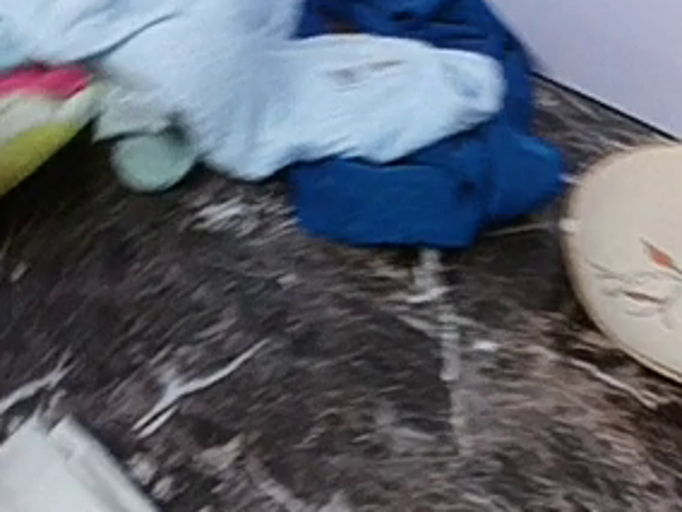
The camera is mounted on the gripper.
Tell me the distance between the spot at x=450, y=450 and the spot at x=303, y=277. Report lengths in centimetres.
Approx. 11.9 centimetres
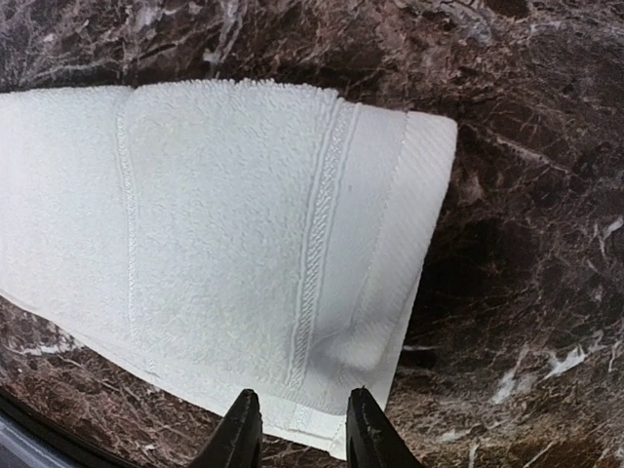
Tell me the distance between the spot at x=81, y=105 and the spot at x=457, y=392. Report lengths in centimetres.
Approx. 18.9 centimetres
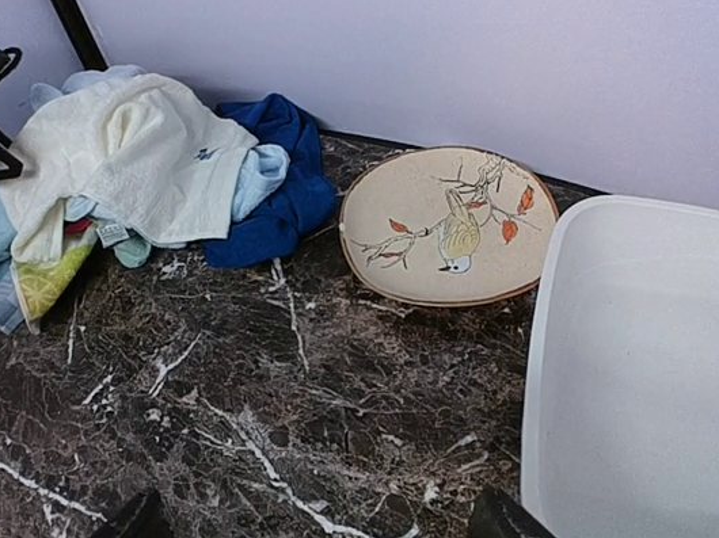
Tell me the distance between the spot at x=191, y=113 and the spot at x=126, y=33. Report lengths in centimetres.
Approx. 29.7 centimetres
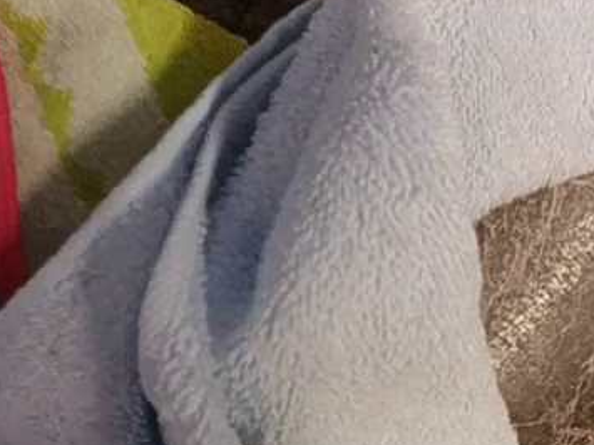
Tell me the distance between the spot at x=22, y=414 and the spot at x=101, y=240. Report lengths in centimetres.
Approx. 3.6 centimetres
